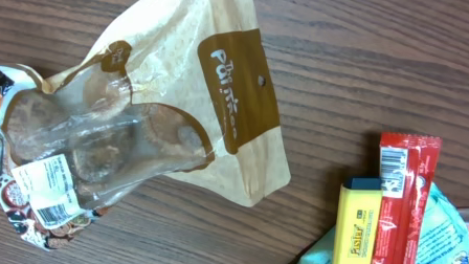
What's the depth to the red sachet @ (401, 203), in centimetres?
22.1 centimetres.
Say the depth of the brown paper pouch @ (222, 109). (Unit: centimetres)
20.3 centimetres.
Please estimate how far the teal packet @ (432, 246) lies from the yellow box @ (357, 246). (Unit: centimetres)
5.3 centimetres.
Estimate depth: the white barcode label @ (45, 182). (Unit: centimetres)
22.2 centimetres.
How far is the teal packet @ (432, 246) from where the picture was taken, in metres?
0.229 metres.
